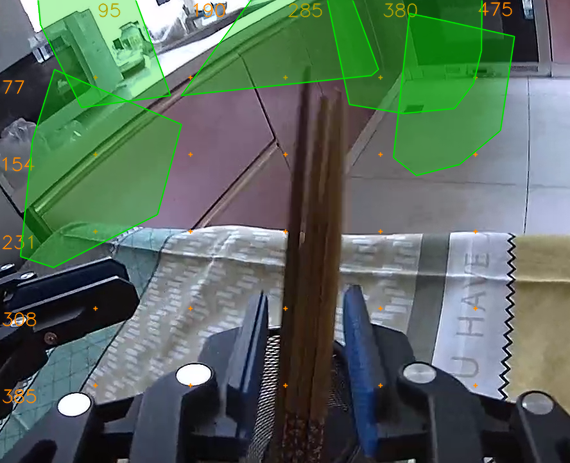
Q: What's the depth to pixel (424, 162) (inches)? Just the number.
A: 62.7
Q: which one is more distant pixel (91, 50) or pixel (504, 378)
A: pixel (91, 50)
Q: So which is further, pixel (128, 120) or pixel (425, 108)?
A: pixel (425, 108)
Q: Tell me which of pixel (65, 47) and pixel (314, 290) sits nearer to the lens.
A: pixel (314, 290)
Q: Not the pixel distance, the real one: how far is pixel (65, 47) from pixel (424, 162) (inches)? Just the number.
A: 55.4
